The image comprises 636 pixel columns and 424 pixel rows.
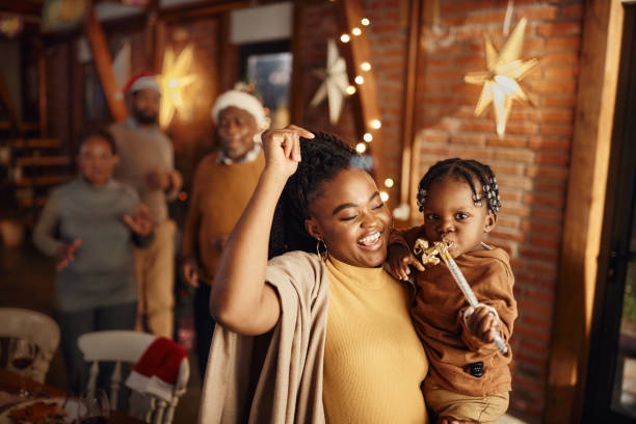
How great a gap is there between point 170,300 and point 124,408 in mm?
1213

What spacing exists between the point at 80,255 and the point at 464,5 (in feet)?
8.40

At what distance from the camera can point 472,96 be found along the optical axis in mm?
3162

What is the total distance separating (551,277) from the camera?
2.92 m

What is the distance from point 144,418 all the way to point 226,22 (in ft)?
12.7

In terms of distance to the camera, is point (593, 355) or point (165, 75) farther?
point (165, 75)

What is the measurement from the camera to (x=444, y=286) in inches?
46.9

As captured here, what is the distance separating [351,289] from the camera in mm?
1188

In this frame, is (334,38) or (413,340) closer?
(413,340)

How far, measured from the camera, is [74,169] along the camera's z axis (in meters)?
7.82

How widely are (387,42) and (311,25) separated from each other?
82 centimetres

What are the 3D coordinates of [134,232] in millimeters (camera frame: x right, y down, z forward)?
(-948, 105, 2715)

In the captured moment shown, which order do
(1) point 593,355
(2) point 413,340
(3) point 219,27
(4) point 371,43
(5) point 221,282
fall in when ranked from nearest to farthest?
(5) point 221,282 < (2) point 413,340 < (1) point 593,355 < (4) point 371,43 < (3) point 219,27

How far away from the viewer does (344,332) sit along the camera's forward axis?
113cm

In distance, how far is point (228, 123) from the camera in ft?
9.07

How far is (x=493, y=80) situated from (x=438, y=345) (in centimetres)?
129

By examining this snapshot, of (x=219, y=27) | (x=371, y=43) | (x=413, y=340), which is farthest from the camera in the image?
(x=219, y=27)

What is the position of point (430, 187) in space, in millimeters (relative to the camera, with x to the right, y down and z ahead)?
(265, -57, 1234)

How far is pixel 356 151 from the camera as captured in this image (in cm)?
131

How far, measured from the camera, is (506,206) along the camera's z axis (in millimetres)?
3043

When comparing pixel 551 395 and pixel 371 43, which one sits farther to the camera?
pixel 371 43

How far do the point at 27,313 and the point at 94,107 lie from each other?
563 cm

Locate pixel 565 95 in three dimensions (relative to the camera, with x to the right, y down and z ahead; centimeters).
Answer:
(131, -62, 277)
